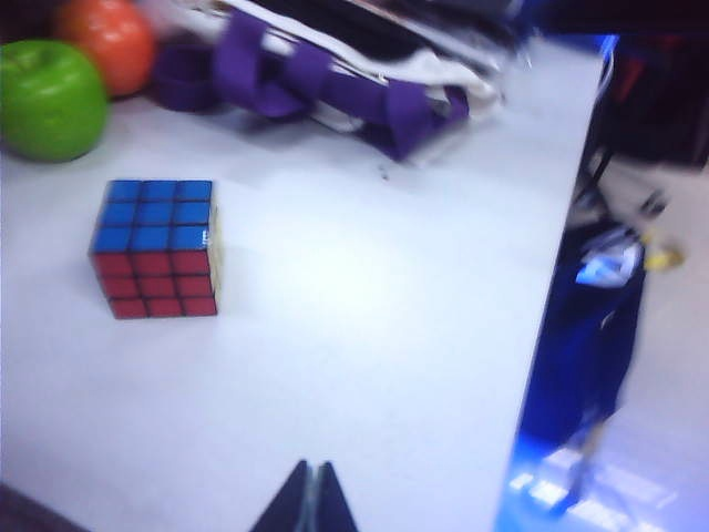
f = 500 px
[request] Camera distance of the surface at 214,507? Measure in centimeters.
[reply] 23.3 cm
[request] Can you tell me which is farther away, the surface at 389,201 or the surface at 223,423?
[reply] the surface at 389,201
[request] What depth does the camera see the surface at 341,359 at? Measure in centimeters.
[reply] 29.3 cm
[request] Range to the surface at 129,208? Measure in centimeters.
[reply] 27.3 cm
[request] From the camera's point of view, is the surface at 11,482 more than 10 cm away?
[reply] yes
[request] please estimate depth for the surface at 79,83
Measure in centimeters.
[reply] 34.1 cm
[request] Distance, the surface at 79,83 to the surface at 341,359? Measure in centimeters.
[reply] 25.7 cm
